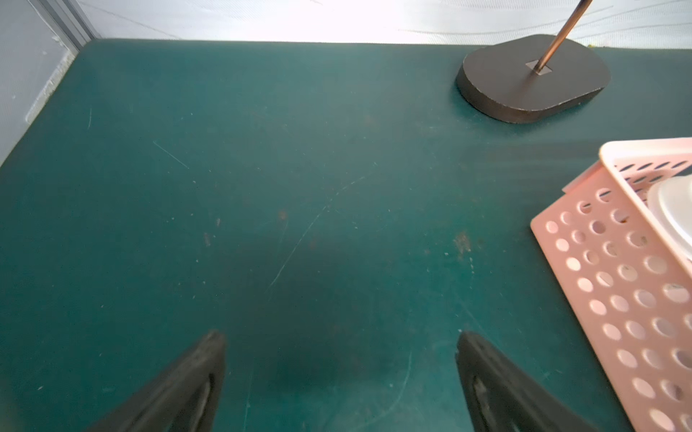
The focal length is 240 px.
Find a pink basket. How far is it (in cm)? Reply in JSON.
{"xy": [621, 266], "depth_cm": 15.2}
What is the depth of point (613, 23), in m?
0.371
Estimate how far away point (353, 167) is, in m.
0.243
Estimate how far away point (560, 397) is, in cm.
16.1
